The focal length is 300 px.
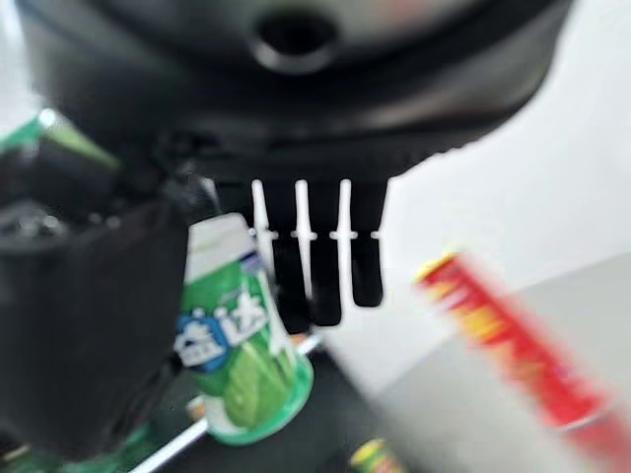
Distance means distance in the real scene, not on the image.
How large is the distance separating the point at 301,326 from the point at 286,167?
7.2 cm

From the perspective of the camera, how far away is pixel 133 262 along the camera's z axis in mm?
59

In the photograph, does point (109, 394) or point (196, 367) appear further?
point (196, 367)

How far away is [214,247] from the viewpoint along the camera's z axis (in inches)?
3.24

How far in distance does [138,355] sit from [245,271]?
33mm

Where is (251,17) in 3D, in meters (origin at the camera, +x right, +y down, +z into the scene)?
(-0.010, -0.035, 0.045)

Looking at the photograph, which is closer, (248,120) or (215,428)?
(248,120)

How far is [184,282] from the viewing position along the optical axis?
0.07 m

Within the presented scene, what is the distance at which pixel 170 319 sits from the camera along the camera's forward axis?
71 millimetres

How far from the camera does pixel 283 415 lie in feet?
0.31

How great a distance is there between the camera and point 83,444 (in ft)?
0.20

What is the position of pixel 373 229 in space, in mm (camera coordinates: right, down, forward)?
(25, -7, 125)

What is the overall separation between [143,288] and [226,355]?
34mm

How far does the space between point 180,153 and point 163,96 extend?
0.040 feet

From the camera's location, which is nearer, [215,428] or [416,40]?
[416,40]

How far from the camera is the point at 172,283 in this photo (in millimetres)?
68

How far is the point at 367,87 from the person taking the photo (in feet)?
0.17
